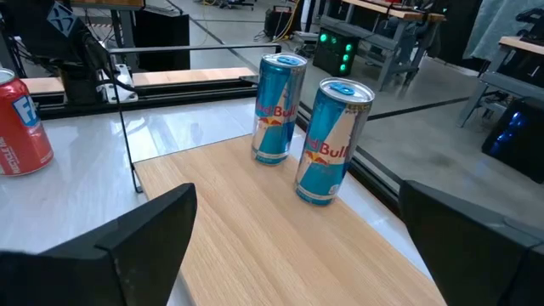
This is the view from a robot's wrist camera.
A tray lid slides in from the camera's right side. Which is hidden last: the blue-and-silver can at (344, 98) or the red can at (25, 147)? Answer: the red can
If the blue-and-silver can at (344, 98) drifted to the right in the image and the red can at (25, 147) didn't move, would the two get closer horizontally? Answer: no
